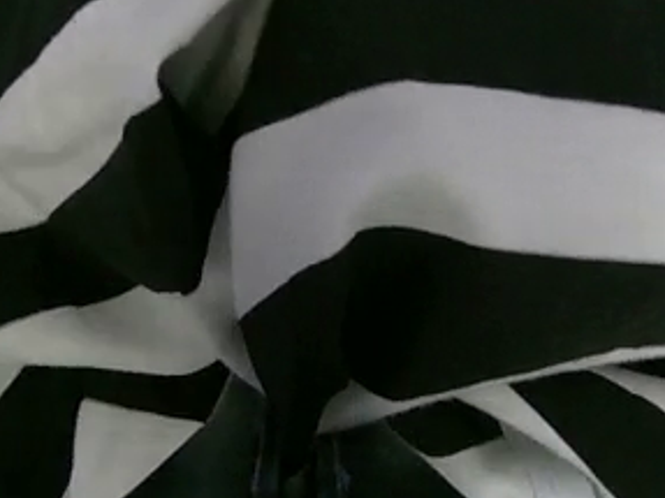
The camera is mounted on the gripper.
Operator: How much distance lies between the spot at 517,272 and the spot at 249,387, point to point? (in centimeters) Just the number.
Robot: 3.9
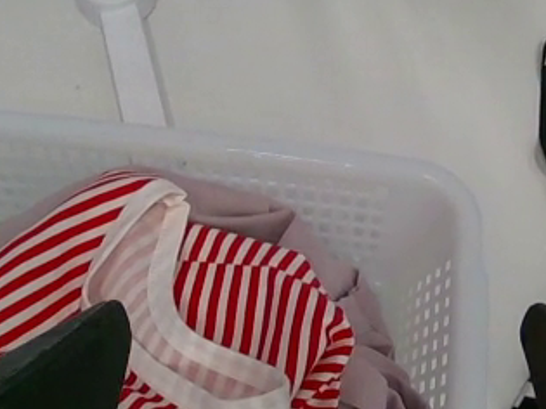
Operator: How much distance lies between the spot at 354,160 and the spot at 273,321, point to point? (in centimeters) Just the number.
Robot: 10.5
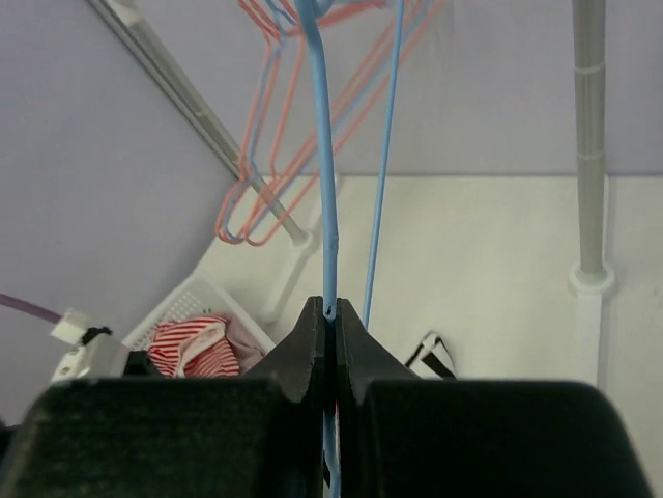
Operator: How much distance lies between the spot at 495,230 and the spot at 76,372, point to point? (in centimeters) Just the number.
Robot: 61.6
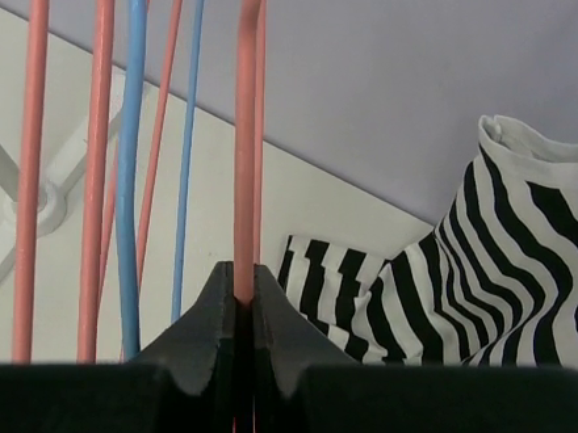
Operator: How much distance lies between the spot at 340,312 and the spot at 443,99, point to point? (in centimeters) Just the number.
Robot: 21.6
